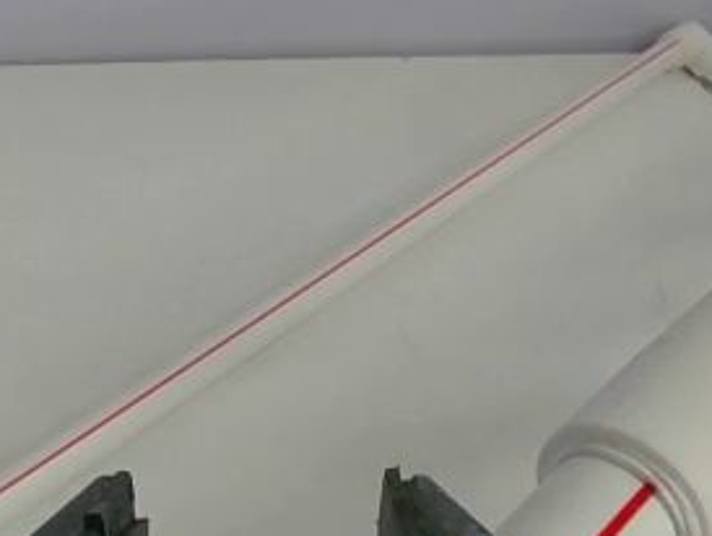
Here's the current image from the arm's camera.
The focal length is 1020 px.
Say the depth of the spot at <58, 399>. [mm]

about 543 millimetres

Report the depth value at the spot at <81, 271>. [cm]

about 59.2 centimetres

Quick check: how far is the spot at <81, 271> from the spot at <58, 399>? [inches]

about 3.3 inches

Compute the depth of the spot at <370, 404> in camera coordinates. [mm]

about 603 millimetres

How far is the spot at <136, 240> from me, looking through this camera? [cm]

about 61.7 centimetres

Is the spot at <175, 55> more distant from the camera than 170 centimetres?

no

